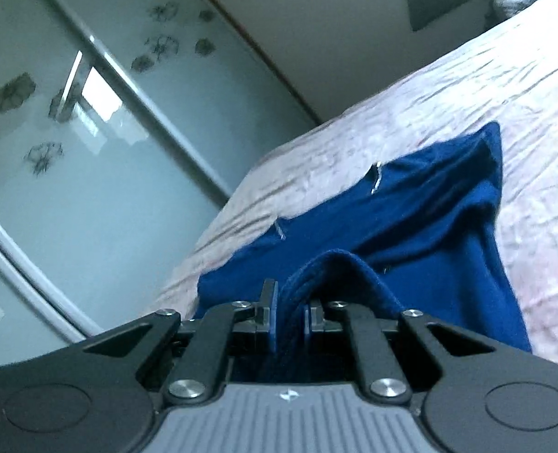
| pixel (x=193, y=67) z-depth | 139.5 cm |
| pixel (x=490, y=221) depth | 23.7 cm |
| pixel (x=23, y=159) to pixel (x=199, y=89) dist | 81.1 cm |
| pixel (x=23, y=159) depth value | 85.0 cm |
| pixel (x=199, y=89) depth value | 138.8 cm |
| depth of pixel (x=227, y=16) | 161.6 cm |
